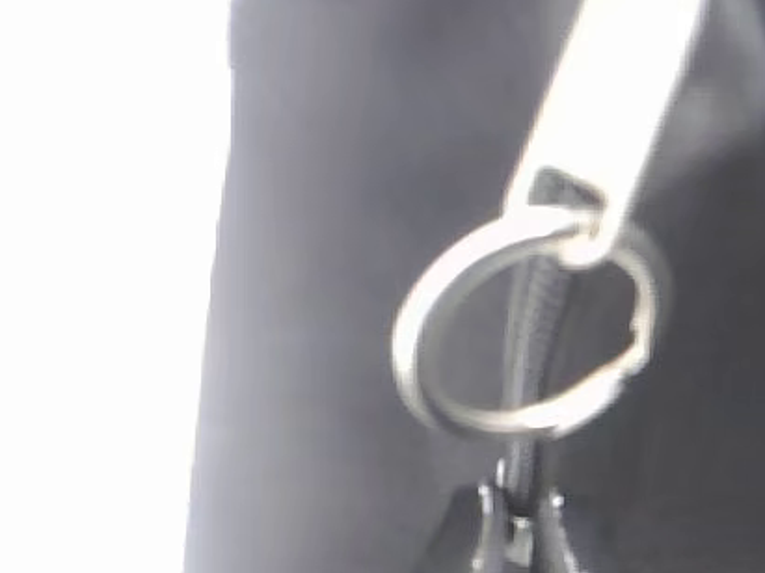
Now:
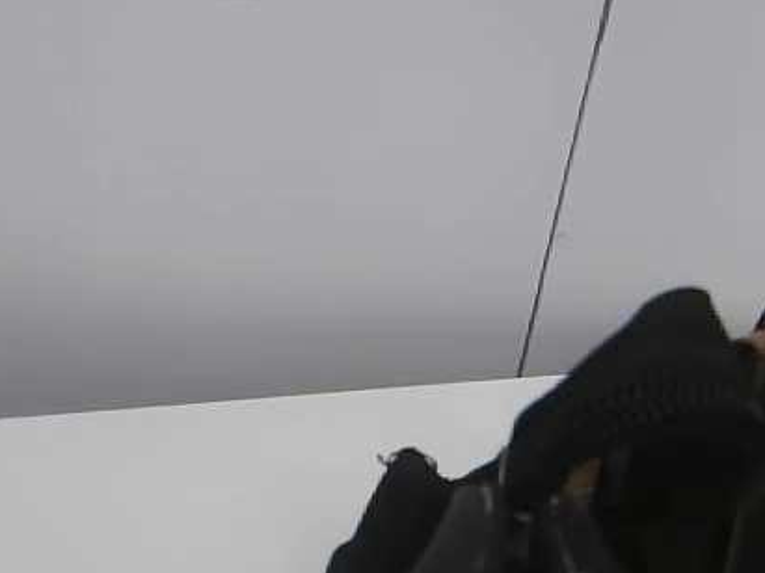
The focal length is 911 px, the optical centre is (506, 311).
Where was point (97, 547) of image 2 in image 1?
out of view
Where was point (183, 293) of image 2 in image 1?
out of view
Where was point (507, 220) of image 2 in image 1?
out of view
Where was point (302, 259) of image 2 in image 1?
out of view
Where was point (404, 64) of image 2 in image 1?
out of view
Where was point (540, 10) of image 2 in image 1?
out of view
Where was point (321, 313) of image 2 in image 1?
out of view
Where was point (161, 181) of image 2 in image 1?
out of view
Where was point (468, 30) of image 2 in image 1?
out of view
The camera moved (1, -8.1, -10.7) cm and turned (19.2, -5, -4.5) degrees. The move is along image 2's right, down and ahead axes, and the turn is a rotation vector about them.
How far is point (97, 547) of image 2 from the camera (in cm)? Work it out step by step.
Same point in image 1: out of view, so can't triangulate
Depth: about 42.8 cm
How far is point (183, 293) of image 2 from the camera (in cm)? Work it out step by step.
Same point in image 1: out of view, so can't triangulate
Depth: about 60.2 cm
